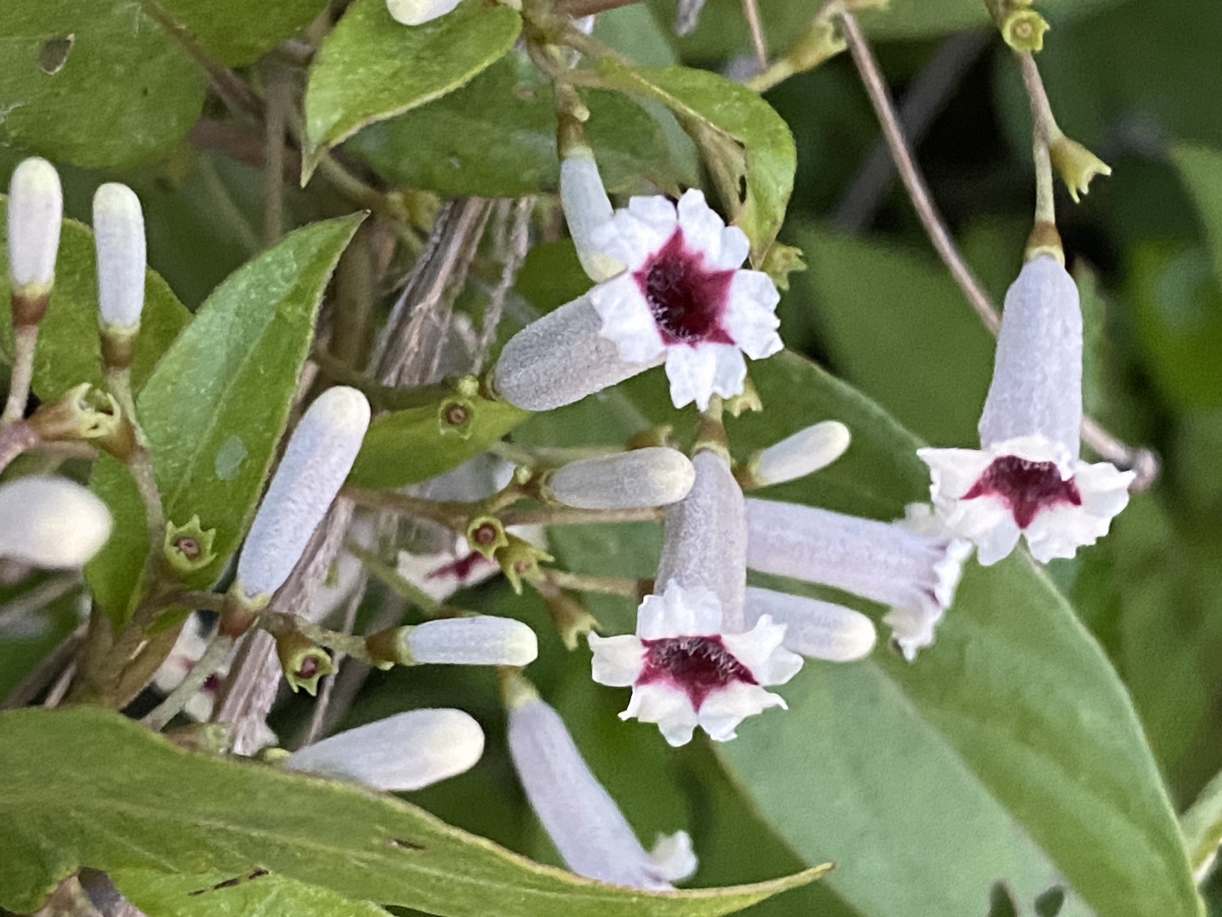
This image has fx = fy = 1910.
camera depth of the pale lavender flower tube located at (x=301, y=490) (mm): 72
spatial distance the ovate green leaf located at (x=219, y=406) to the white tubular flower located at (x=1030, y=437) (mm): 33
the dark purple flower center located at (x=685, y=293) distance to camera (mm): 73
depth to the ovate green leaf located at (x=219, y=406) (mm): 72
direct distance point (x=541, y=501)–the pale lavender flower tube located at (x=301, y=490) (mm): 14
